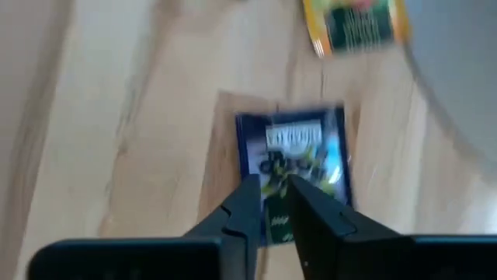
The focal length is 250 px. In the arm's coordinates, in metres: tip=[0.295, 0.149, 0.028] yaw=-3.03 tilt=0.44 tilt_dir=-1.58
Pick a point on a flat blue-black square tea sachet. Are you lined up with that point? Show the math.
Flat blue-black square tea sachet: pixel (293, 168)
Spot straight below the gripper: (268, 178)
Gap right in the image ≈ 0.014 m
Gap up in the image ≈ 0.006 m
Image right, in the arm's axes = (cos(yaw), sin(yaw)) = (cos(-3.03), sin(-3.03)) = (-0.994, -0.111)
Image up, in the arm's axes = (-sin(yaw), cos(yaw)) = (0.111, -0.994)
Move = gap right · image right + gap up · image up = 0.014 · (-0.994, -0.111) + 0.006 · (0.111, -0.994) = (-0.013, -0.008) m
Target = tip + move = (0.295, 0.149) + (-0.013, -0.008) = (0.282, 0.141) m
Distance to move = √((-0.013)² + (-0.008)²) = 0.015 m
Lined up (within 0.02 m)? 0.015 < 0.02, so yes
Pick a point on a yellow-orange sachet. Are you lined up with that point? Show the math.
Yellow-orange sachet: pixel (355, 22)
Spot straight below the gripper: (268, 178)
Gap right in the image ≈ 0.053 m
Gap up in the image ≈ 0.094 m
Image right, in the arm's axes = (cos(yaw), sin(yaw)) = (cos(-3.03), sin(-3.03)) = (-0.994, -0.111)
Image up, in the arm's axes = (-sin(yaw), cos(yaw)) = (0.111, -0.994)
Move = gap right · image right + gap up · image up = 0.053 · (-0.994, -0.111) + 0.094 · (0.111, -0.994) = (-0.042, -0.099) m
Target = tip + move = (0.295, 0.149) + (-0.042, -0.099) = (0.253, 0.050) m
Distance to move = √((-0.042)² + (-0.099)²) = 0.108 m
Lined up (within 0.02 m)? 0.108 ≥ 0.02, so no
